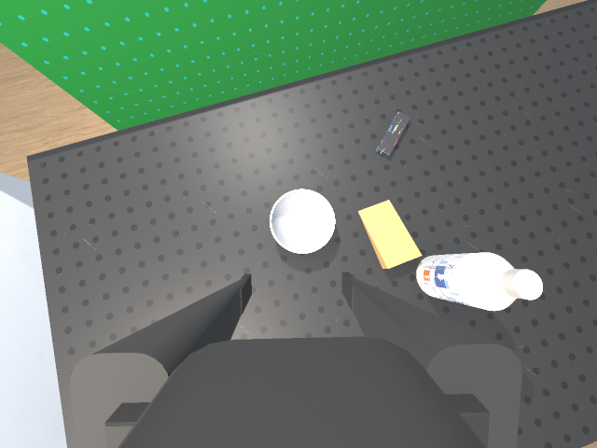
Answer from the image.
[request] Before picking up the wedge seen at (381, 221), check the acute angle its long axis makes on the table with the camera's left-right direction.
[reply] About 69 deg.
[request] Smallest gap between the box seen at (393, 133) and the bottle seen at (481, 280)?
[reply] About 184 mm.
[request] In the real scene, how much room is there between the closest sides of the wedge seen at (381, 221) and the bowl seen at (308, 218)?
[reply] About 57 mm.
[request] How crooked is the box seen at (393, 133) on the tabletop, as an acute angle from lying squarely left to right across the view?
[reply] About 59 deg.
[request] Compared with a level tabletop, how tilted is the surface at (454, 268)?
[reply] About 90 deg.
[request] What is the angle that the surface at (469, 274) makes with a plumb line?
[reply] About 36 deg.
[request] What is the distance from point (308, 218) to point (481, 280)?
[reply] About 240 mm.
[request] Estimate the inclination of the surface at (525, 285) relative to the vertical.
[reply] About 90 deg.
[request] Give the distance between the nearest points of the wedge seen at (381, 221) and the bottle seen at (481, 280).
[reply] About 13 mm.
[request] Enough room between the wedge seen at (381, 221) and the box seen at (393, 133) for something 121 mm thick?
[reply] No.
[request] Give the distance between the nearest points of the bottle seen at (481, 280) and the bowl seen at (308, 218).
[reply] About 154 mm.
